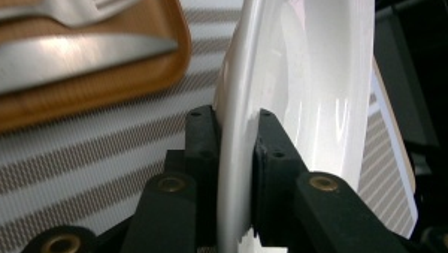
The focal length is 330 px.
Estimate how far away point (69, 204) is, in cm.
14.7
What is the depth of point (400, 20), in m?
1.452
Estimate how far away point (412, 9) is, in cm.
138.6
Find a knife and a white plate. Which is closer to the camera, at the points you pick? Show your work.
Knife: pixel (29, 63), depth ~ 14.2 cm
White plate: pixel (296, 72), depth ~ 18.1 cm
Compare the depths: 14.2 < 18.1
Closer: knife
